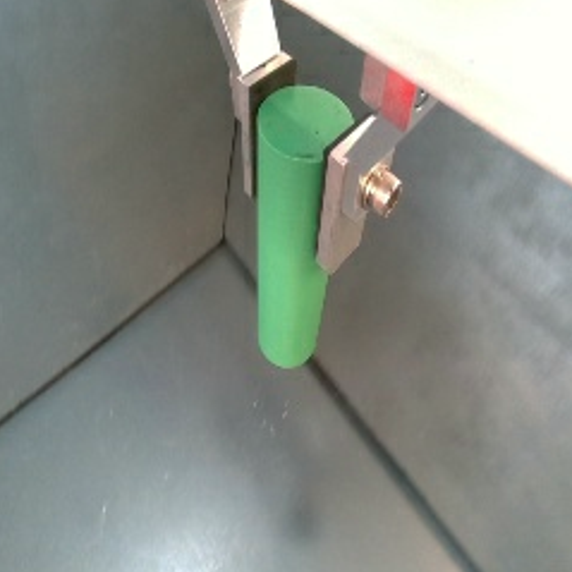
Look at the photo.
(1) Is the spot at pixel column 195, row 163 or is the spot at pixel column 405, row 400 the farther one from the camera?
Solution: The spot at pixel column 195, row 163.
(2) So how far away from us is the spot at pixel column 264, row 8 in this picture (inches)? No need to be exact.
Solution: 5 inches.
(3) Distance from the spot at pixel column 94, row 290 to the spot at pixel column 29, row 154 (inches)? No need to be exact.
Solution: 3 inches.
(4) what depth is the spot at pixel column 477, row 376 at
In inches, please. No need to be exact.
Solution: 10 inches.
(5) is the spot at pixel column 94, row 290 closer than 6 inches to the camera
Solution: Nope.
